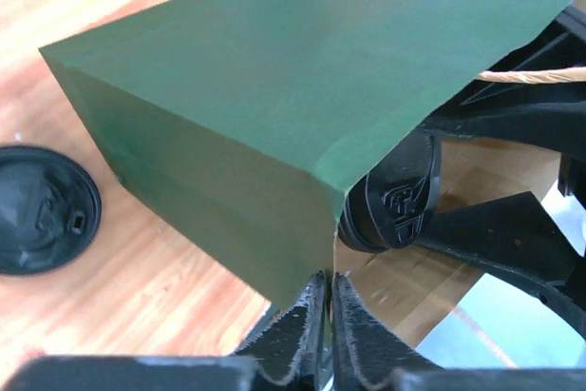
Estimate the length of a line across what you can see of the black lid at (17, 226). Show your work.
Actual size ≈ 9.1 cm
Edge pixels: (17, 145), (17, 274)
Apparent size = 274 - 145 = 129 px
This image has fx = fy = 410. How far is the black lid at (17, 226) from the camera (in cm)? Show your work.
Depth = focal length * actual size / apparent size = 410 * 9.1 / 129 = 28.9 cm
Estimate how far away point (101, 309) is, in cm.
31.6
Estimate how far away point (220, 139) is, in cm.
14.1
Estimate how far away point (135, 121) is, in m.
0.189
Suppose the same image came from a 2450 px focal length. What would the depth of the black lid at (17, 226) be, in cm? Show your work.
Depth = focal length * actual size / apparent size = 2450 * 9.1 / 129 = 172.8 cm
